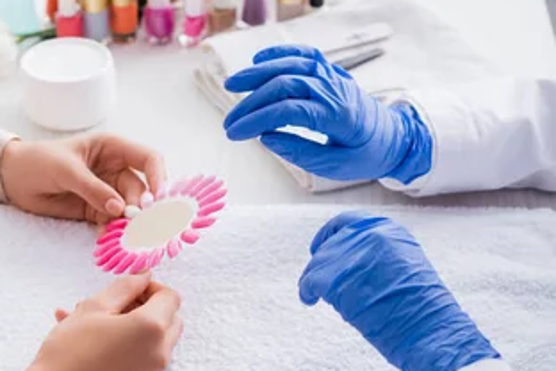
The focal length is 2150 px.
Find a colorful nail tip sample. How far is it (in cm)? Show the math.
Location: (154, 254)
Opposite edges: (98, 266), (225, 188)
Apparent size = √((225 - 98)² + (266 - 188)²) = 149 px
Physical size ≈ 11.7 cm
Depth = focal length · physical size / apparent size = 2150 · 11.7 / 149 = 168.8 cm
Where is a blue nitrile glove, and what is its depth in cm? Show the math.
Location: (327, 115)
Opposite edges: (227, 79), (430, 163)
Apparent size = √((430 - 227)² + (163 - 79)²) = 220 px
Physical size ≈ 17.4 cm
Depth = focal length · physical size / apparent size = 2150 · 17.4 / 220 = 170.0 cm
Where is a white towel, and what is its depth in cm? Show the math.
Location: (337, 38)
Opposite edges: (195, 74), (466, 41)
Apparent size = √((466 - 195)² + (74 - 41)²) = 273 px
Physical size ≈ 24.2 cm
Depth = focal length · physical size / apparent size = 2150 · 24.2 / 273 = 190.6 cm
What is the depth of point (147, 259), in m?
1.672
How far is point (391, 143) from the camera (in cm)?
174.3
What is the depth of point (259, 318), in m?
1.658
